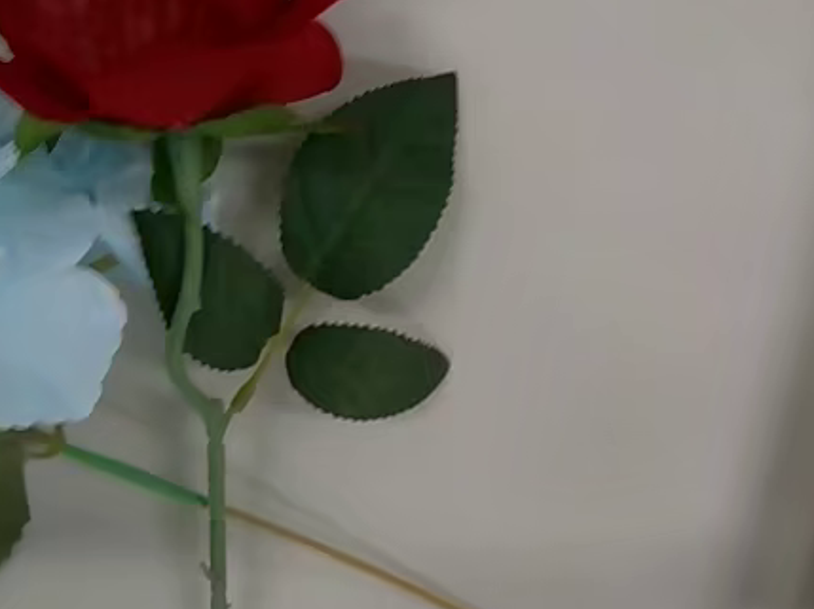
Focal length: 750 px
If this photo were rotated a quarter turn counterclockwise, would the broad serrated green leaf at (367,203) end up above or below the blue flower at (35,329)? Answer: Above
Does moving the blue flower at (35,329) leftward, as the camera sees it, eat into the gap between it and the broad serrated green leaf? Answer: No
